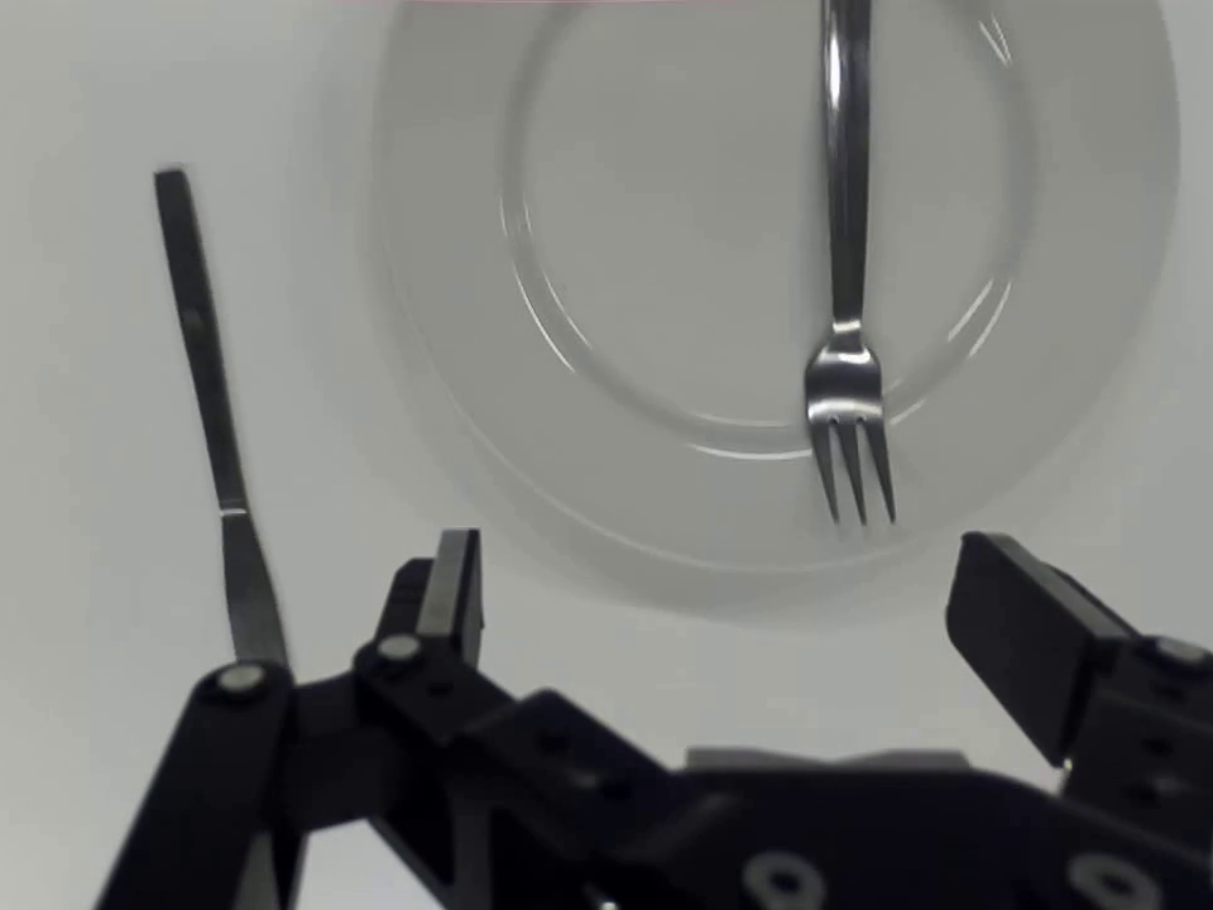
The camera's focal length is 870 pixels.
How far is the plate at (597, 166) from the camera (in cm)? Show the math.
Physical size ≈ 26.5 cm
Opposite edges: (393, 286), (1151, 286)
Size in pixels = 1151 − 393 = 758 px
Distance from the camera = focal length × physical size / size in pixels = 870 × 26.5 / 758 = 30.4 cm
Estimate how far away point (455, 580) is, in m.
0.136
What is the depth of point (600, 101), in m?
0.287
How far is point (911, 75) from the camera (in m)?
0.295
